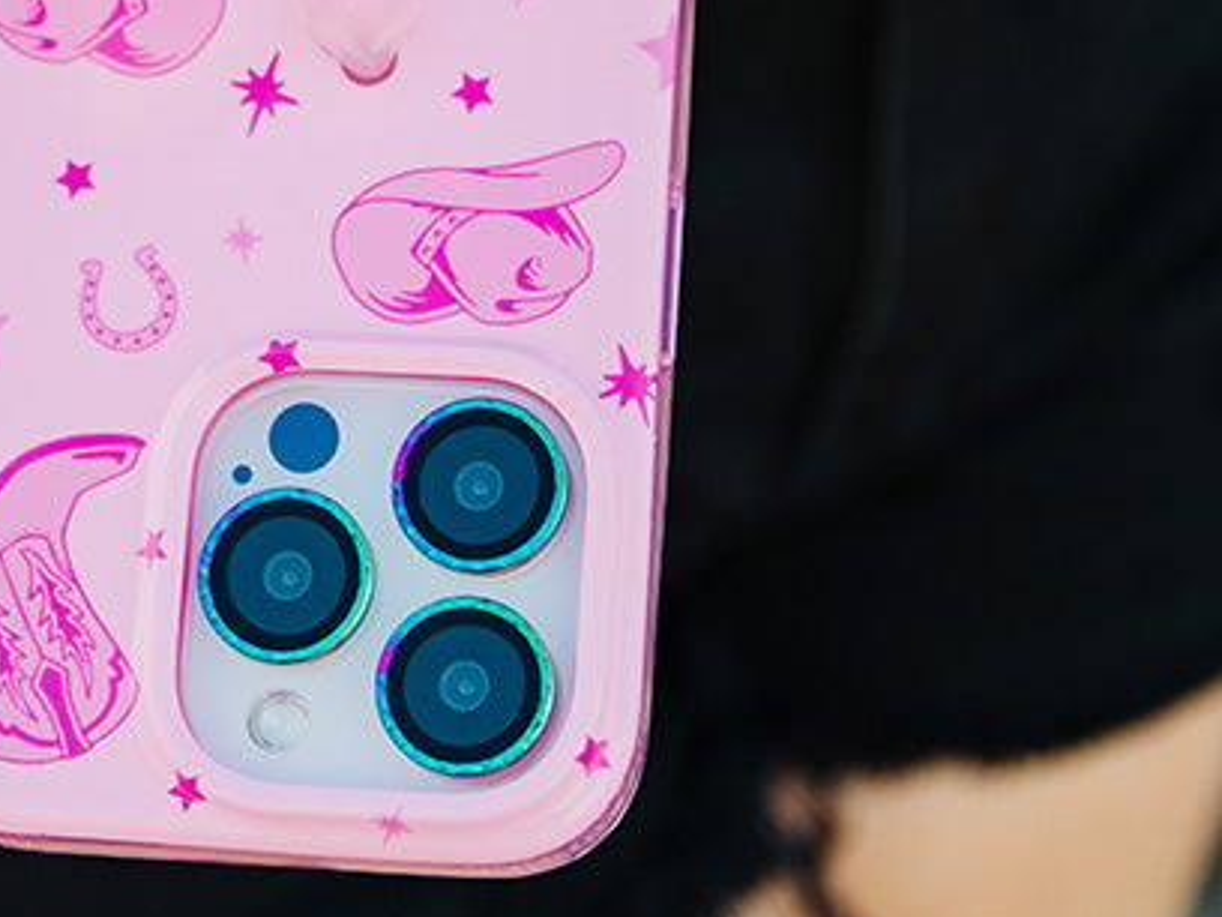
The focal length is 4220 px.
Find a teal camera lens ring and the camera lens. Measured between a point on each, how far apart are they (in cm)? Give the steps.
Teal camera lens ring: pixel (286, 576), depth ≈ 41.6 cm
Camera lens: pixel (465, 687), depth ≈ 41.0 cm
Gap in the image plane ≈ 2.0 cm
Depth gap = 41.6 - 41.0 = 0.6 cm
Distance = √(gap in the image plane² + depth gap²) = √(2.0² + 0.6²) = 2.1 cm
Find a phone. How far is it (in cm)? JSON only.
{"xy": [298, 241], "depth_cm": 41.5}
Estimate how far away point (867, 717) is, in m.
0.56
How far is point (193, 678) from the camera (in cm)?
41.5
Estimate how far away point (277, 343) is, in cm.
41.4
